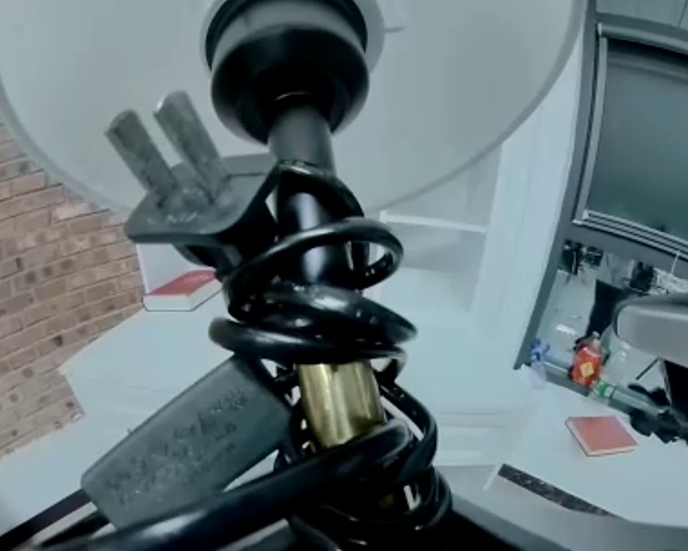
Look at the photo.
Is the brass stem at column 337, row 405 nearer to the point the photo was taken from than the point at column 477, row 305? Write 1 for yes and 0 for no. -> 1
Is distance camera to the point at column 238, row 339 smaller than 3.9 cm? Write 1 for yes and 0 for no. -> 0
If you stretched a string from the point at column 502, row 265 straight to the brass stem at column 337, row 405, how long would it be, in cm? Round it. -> Just about 88 cm.
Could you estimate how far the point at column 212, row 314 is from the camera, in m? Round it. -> 0.71 m, roughly.
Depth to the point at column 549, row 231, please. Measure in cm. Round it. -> Roughly 69 cm from the viewpoint.
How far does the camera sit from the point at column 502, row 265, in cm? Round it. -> 79 cm or so.
